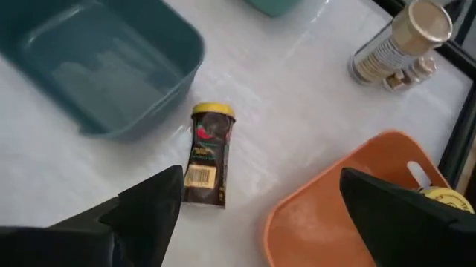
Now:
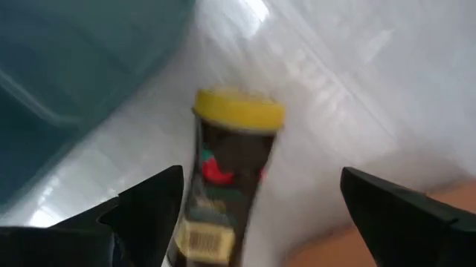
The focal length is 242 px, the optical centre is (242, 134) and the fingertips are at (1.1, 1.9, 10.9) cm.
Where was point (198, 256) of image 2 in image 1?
[197, 185]
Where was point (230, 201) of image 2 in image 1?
[213, 149]
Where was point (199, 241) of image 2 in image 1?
[197, 175]
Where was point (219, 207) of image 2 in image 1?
[207, 152]
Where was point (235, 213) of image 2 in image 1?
[216, 155]
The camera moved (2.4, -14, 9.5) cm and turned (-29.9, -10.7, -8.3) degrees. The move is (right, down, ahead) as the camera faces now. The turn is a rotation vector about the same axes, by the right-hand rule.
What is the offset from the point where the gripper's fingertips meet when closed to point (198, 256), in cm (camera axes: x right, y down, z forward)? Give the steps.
Match in image 1: (197, 185)
Lens distortion: small
With the camera's turn undone = (197, 185) rotated by (29.9, 10.7, 8.3) degrees = (245, 52)
Disparity in y = 52 − 256 = -204 px
Pixels from centre = 52 − 134 = -82 px
Depth = (focal length × move down − pixels from centre × move ahead) / disparity = (242 × (-14) − (-82) × 9.5) / (-204) = (-3388 − (-779)) / (-204) = -2609 / (-204) = 12.8 cm
Right of the camera = (x − centre x) × depth / focal length = (198 − 242) × 12.8 / 242 = -2.3 cm
Down from the camera = (y − centre y) × depth / focal length = (256 − 134) × 12.8 / 242 = 6.5 cm
Offset = (right, down, depth) − fingertips = (-2.3, 6.5, 12.8) − (1.1, 1.9, 10.9) = (-3.4, 4.6, 1.9) cm
Between the fingers? no
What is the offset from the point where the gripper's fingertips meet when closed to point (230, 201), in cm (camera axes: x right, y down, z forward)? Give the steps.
Match in image 1: (213, 149)
Lens distortion: small
With the camera's turn undone = (213, 149) rotated by (29.9, 10.7, 8.3) degrees = (267, 13)
Disparity in y = 13 − 201 = -188 px
Pixels from centre = 13 − 134 = -121 px
Depth = (focal length × move down − pixels from centre × move ahead) / disparity = (242 × (-14) − (-121) × 9.5) / (-188) = (-3388 − (-1149.5)) / (-188) = -2238.5 / (-188) = 11.9 cm
Right of the camera = (x − centre x) × depth / focal length = (230 − 242) × 11.9 / 242 = -0.6 cm
Down from the camera = (y − centre y) × depth / focal length = (201 − 134) × 11.9 / 242 = 3.3 cm
Offset = (right, down, depth) − fingertips = (-0.6, 3.3, 11.9) − (1.1, 1.9, 10.9) = (-1.7, 1.4, 1.0) cm
Between the fingers? maybe
